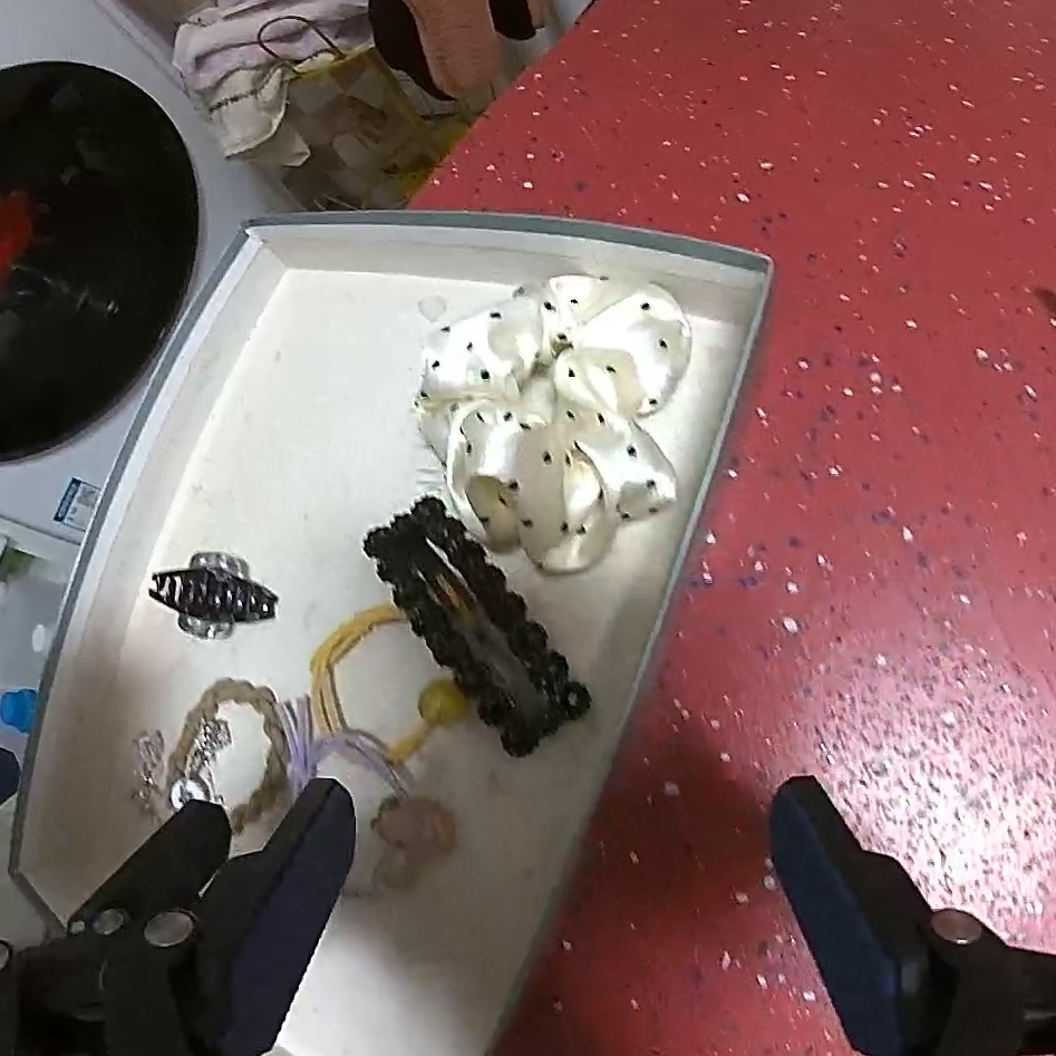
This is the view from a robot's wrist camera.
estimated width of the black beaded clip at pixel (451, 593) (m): 0.029
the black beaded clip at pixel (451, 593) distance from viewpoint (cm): 19.1
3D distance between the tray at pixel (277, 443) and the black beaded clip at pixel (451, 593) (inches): 4.0
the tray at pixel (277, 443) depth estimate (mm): 233
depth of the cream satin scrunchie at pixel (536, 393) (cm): 17.4
